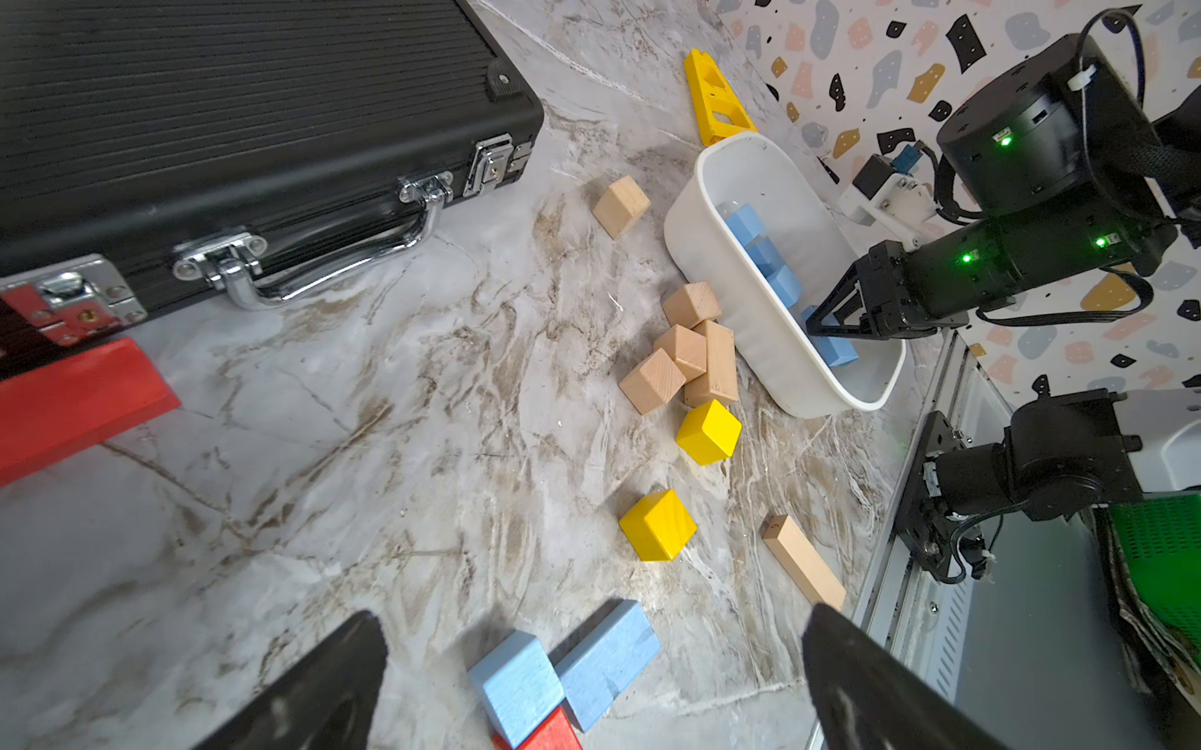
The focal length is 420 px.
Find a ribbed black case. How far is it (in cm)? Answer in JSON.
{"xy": [189, 120], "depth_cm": 16.9}
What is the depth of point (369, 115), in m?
0.210
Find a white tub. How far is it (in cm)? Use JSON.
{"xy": [744, 167], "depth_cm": 41.3}
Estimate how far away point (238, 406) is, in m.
0.198
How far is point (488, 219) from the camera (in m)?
0.300
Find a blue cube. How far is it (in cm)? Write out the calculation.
Position in the image: (610, 657)
Endpoints: (583, 640), (628, 685)
Size in pixels = sqrt((628 - 583)^2 + (685 - 640)^2) = 64 px
Actual size: about 3.3 cm
Distance from the camera = focal length * actual size / size in pixels = 420 * 3.3 / 64 = 21.7 cm
